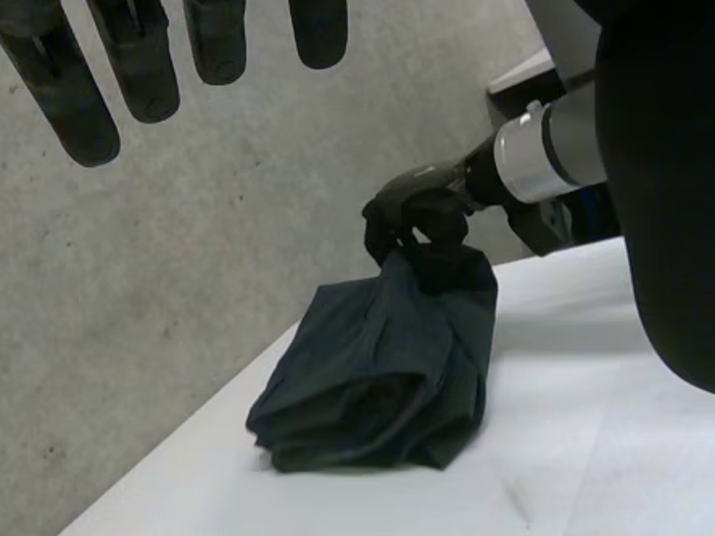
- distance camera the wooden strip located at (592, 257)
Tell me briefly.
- This photo doesn't show any wooden strip.
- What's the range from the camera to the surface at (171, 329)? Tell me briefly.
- Estimated at 32.0 inches.
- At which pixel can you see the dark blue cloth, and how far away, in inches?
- (377, 379), 18.6 inches
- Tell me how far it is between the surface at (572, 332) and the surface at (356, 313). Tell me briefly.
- They're about 7.4 inches apart.
